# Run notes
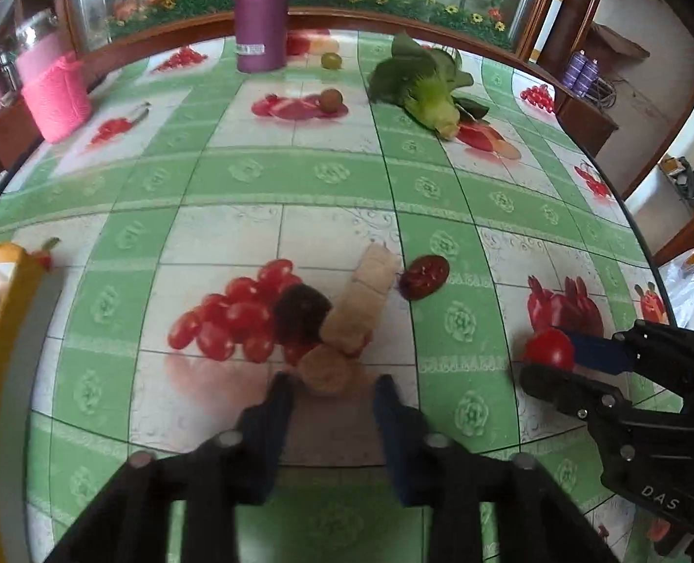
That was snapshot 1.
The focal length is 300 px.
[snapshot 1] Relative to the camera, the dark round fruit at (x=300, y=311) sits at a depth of 0.120m.
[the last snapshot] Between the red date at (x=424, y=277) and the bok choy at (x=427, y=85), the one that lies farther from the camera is the bok choy.
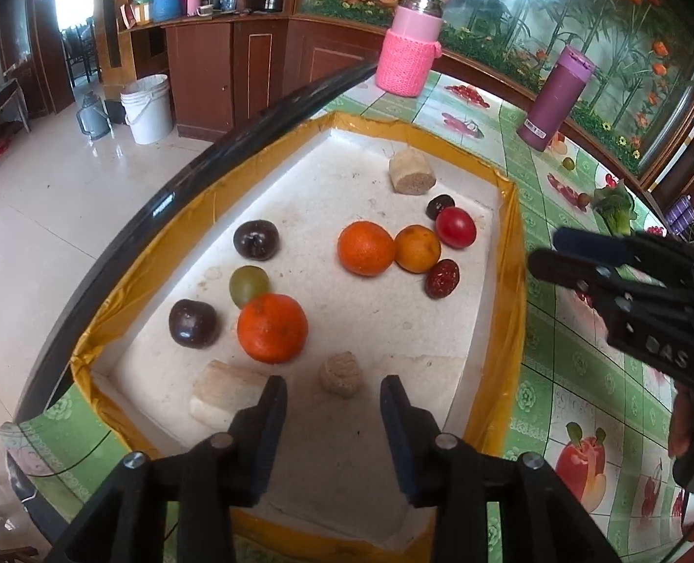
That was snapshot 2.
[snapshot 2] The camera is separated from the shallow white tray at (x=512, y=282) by 0.168m.
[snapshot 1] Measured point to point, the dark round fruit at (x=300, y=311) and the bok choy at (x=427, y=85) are 0.238m apart.
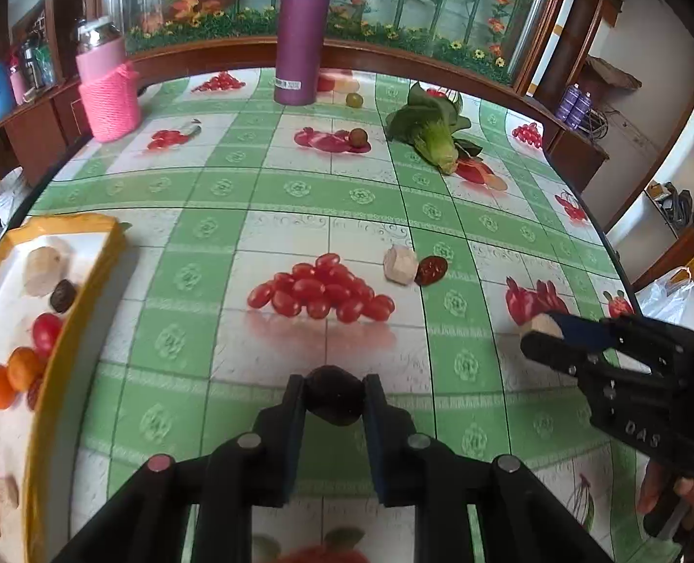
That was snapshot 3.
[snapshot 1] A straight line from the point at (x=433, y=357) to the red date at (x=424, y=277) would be 0.040m long.
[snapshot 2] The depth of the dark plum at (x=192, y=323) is 0.134m.
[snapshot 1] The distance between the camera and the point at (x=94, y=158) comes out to 0.188m.
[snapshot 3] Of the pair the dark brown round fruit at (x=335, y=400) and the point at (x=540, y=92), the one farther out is the point at (x=540, y=92).
